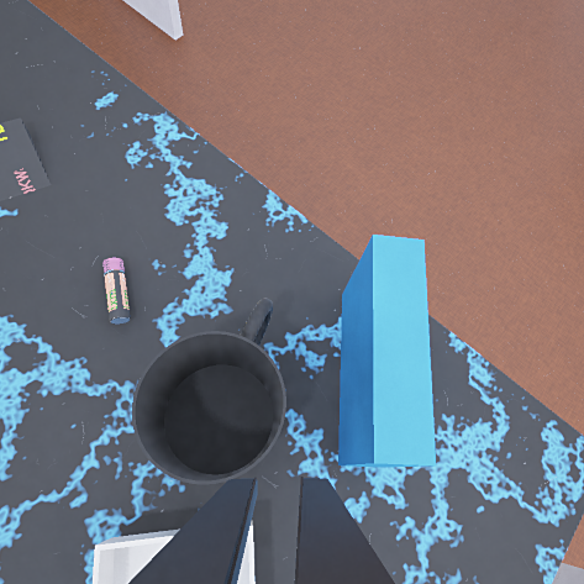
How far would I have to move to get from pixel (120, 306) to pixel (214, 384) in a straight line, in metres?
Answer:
0.09 m
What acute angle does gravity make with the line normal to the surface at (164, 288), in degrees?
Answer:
0°
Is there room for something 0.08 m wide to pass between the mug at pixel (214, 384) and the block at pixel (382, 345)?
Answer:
no
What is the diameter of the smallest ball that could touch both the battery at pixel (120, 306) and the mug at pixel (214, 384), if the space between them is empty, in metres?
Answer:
0.06 m
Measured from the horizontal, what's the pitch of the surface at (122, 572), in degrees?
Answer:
0°
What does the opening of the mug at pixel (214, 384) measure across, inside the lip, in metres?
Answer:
0.08 m
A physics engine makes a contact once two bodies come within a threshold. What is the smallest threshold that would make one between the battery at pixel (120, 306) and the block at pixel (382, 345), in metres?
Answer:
0.16 m
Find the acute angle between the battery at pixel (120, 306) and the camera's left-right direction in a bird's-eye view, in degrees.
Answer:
76°
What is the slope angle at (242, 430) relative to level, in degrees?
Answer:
0°
